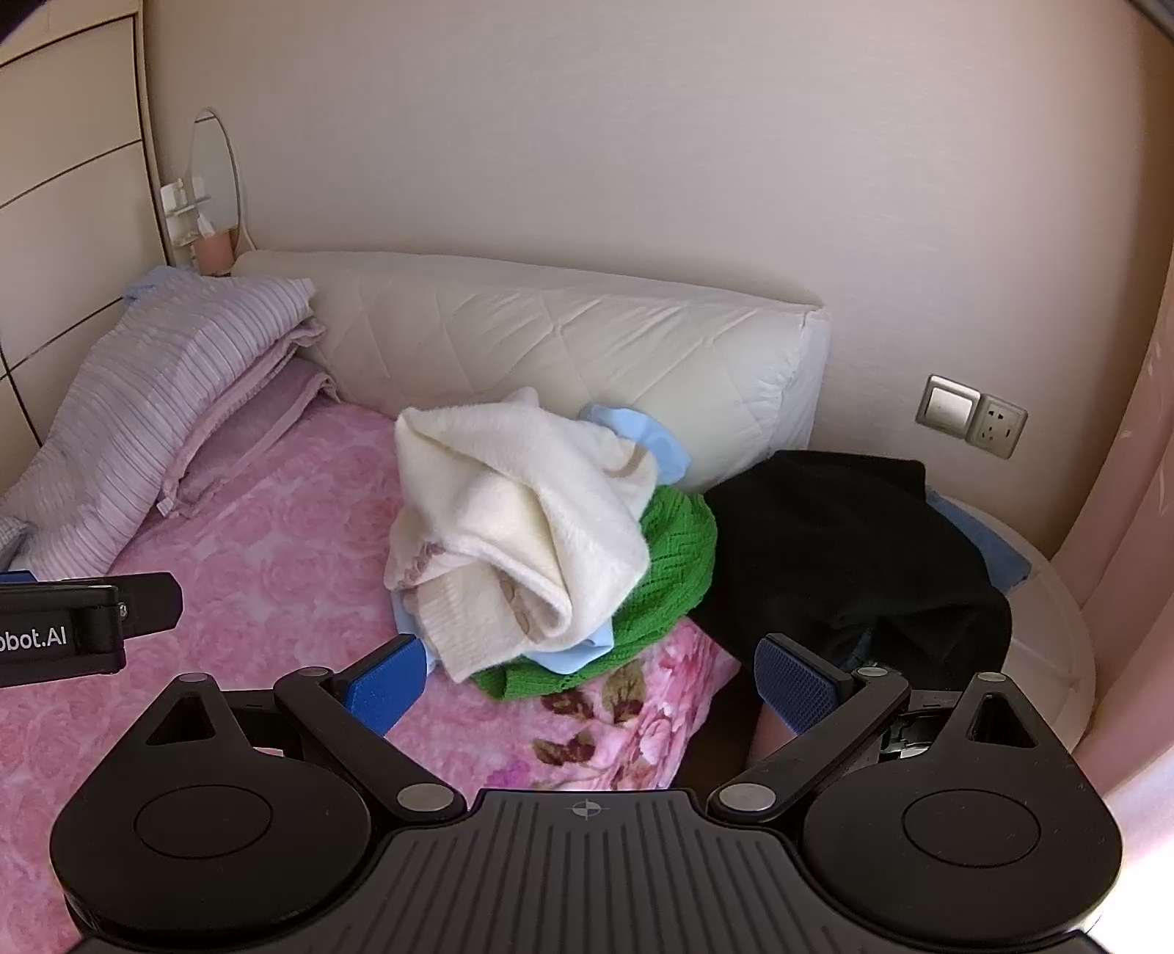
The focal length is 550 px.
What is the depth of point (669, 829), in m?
0.05
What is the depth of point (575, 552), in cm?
50.0
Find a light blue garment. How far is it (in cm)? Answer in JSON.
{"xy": [633, 425], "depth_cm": 71.2}
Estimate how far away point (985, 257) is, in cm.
52.9
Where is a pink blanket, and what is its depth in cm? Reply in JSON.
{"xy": [279, 568], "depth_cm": 73.2}
